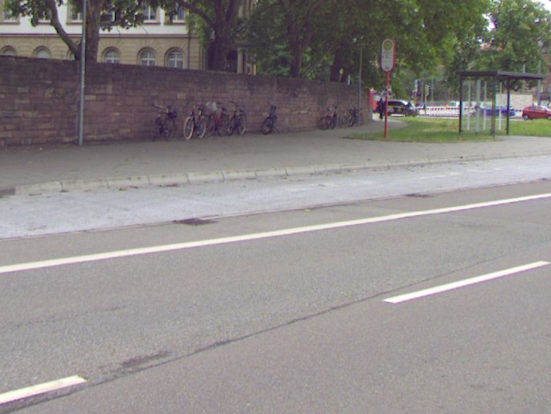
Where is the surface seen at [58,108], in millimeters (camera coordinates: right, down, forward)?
(-5599, -2397, 20001)

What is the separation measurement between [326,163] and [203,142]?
5.73m

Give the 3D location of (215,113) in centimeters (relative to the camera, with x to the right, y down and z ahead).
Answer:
(-206, -306, 2732)

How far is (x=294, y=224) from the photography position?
1122cm

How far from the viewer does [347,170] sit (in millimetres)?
19542

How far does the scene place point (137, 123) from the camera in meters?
23.3

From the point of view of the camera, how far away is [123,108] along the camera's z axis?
74.0 ft

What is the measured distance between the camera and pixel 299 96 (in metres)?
35.5

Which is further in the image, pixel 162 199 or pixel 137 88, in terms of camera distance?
pixel 137 88

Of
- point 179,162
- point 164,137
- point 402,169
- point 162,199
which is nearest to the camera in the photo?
point 162,199

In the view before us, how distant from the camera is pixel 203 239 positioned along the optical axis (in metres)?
9.57

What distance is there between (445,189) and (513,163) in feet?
24.8

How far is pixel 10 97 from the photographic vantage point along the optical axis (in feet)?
60.8

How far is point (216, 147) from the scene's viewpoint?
70.5 ft

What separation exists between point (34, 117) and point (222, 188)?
6.79 metres

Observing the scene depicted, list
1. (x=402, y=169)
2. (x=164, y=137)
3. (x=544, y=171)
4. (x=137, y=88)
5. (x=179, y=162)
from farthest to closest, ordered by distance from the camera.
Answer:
1. (x=164, y=137)
2. (x=137, y=88)
3. (x=544, y=171)
4. (x=402, y=169)
5. (x=179, y=162)

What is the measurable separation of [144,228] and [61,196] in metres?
2.85

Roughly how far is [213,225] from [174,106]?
47.8 ft

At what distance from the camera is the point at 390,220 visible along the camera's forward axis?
11.9 metres

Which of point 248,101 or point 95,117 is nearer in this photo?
point 95,117

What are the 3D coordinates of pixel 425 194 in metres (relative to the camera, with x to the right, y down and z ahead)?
(2.76, -0.25, 15.78)

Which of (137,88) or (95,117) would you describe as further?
(137,88)

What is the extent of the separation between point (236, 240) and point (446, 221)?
3764mm
